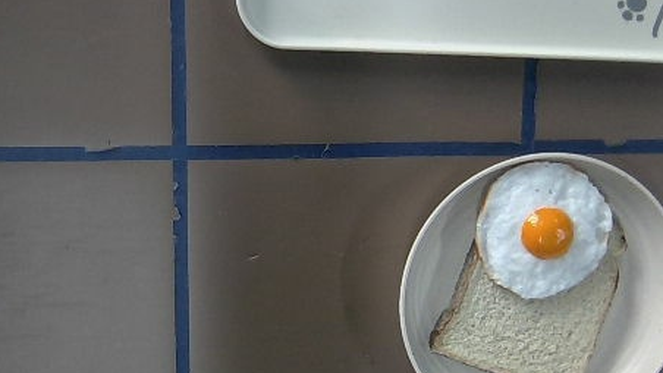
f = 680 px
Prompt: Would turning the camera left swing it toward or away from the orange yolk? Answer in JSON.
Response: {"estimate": "away from"}

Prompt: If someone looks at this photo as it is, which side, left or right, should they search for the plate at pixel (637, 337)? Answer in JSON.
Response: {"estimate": "right"}

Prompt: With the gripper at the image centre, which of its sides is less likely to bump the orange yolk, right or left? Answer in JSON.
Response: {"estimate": "left"}

